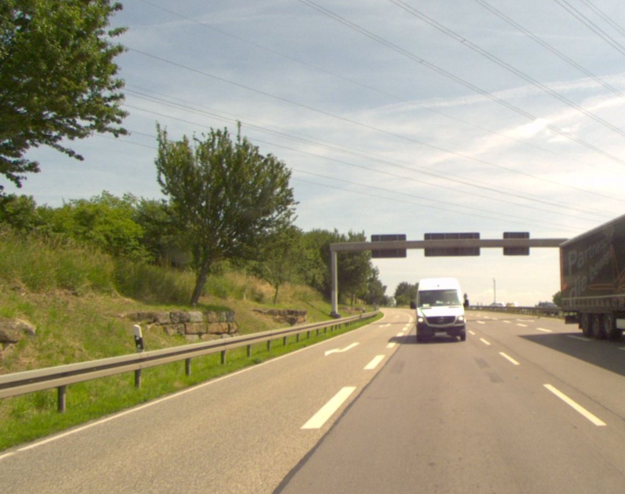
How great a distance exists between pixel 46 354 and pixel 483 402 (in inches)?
377

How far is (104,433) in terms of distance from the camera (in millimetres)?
7900

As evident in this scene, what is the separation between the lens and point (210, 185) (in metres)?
20.7

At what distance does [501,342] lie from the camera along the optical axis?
18201 mm

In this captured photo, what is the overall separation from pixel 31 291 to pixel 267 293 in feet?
67.7

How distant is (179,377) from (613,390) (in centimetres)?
1043

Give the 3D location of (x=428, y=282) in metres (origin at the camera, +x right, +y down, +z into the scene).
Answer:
(4.86, 1.42, 20.58)

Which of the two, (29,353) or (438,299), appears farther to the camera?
(438,299)

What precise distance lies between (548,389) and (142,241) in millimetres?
20641

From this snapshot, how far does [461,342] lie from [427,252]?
23.8 m

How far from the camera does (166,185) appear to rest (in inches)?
846

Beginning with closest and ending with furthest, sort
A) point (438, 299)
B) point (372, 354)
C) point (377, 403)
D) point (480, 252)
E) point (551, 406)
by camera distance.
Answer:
point (551, 406) → point (377, 403) → point (372, 354) → point (438, 299) → point (480, 252)

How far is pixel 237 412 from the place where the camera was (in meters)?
8.47

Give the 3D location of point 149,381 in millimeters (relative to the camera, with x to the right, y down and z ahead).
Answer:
(-3595, 3197, 12964)

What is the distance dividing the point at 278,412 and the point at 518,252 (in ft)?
124

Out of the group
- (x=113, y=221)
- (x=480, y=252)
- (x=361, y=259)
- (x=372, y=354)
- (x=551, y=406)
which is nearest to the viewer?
(x=551, y=406)

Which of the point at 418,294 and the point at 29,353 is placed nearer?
the point at 29,353

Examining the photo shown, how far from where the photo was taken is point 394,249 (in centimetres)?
4401

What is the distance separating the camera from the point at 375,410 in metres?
7.81

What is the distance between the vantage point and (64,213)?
71.1ft

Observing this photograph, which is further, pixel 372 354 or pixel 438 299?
pixel 438 299

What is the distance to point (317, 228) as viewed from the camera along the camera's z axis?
68.1m

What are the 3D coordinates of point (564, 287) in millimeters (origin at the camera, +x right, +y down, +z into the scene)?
(11039, 1656, 20620)
